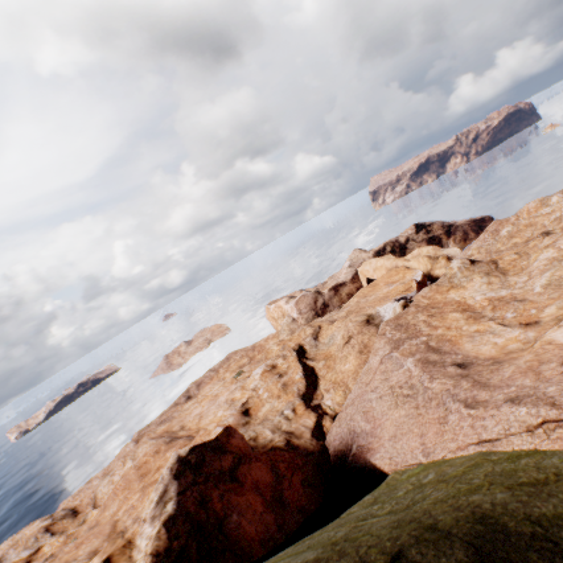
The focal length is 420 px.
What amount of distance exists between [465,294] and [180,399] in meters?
48.5

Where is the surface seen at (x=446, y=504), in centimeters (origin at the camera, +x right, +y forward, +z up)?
(629, 1507, -852)

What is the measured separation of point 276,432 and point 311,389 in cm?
721

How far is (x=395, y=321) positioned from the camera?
3988cm

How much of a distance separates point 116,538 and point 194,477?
13.5ft

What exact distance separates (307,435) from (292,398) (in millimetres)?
6448

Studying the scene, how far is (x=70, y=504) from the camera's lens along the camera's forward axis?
46221 mm

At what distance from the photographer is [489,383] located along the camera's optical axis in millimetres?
23644

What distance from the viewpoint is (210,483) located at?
74.5 feet

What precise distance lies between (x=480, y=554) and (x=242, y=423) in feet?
116

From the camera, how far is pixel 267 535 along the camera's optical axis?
2053 cm

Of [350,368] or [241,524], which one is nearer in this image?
[241,524]

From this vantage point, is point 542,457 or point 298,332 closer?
point 542,457

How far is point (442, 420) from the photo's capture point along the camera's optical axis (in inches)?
967

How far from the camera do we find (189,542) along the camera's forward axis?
57.2 feet

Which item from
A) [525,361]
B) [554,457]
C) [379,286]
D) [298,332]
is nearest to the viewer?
[554,457]

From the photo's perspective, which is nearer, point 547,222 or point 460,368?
point 460,368

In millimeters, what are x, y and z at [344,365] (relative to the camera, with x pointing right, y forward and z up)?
(6774, 43562, -8959)

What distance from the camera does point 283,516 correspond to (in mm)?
23729

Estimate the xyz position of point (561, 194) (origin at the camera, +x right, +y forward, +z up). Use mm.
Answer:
(40544, 56956, 12406)

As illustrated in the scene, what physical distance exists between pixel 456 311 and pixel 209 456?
24.9 metres

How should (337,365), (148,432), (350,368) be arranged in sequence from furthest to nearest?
(148,432) → (337,365) → (350,368)

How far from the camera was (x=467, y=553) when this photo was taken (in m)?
10.6
